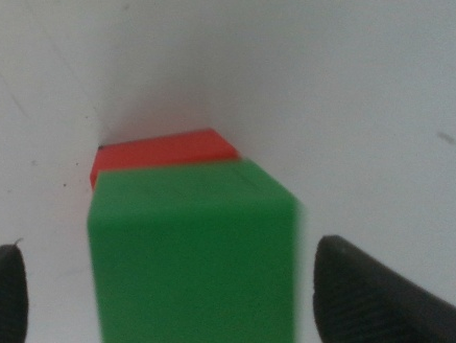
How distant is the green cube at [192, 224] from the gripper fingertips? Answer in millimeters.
Roughly 12 mm
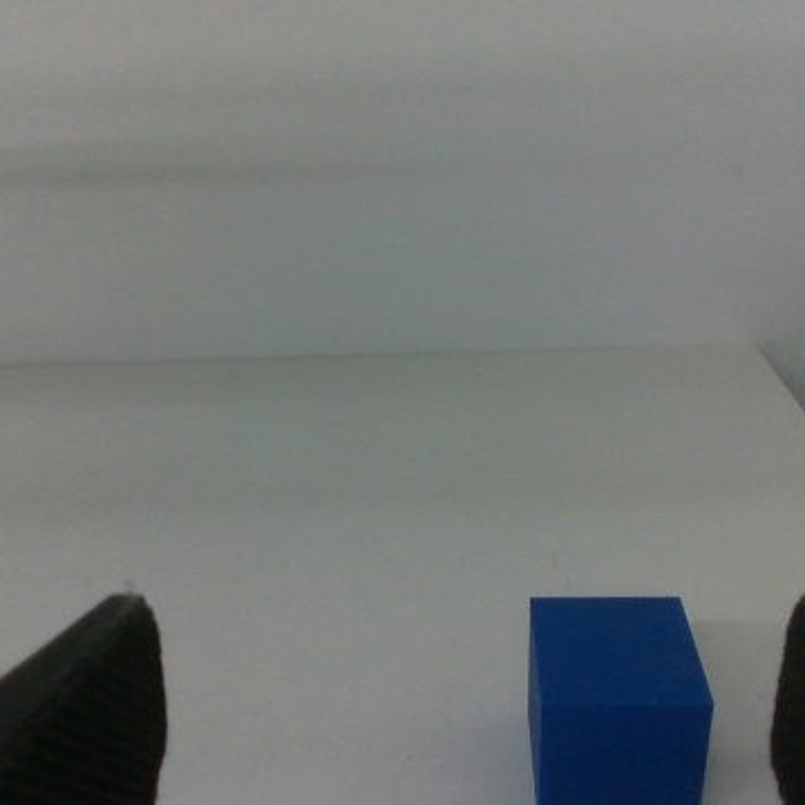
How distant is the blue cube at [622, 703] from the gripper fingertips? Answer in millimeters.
Roughly 191 mm
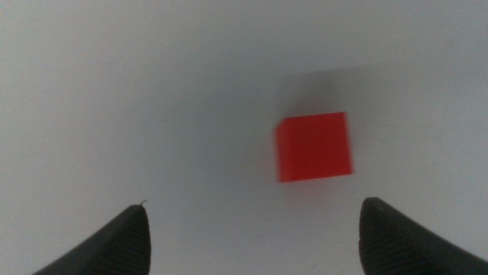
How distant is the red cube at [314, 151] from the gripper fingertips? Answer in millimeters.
Roughly 150 mm
